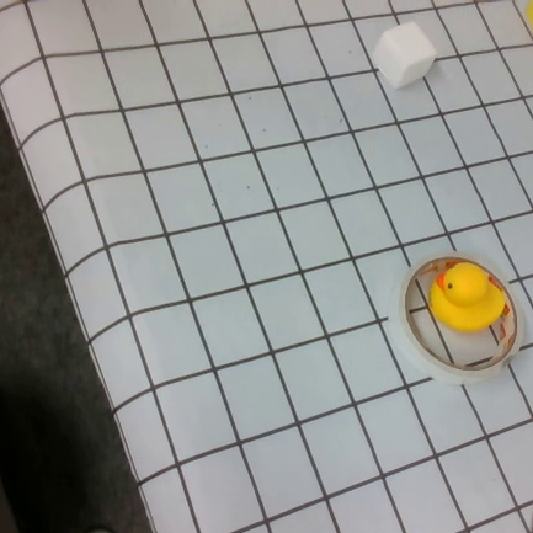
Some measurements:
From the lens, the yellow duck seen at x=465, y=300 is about 48.1 centimeters away.
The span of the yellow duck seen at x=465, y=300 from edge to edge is 4.8 centimeters.
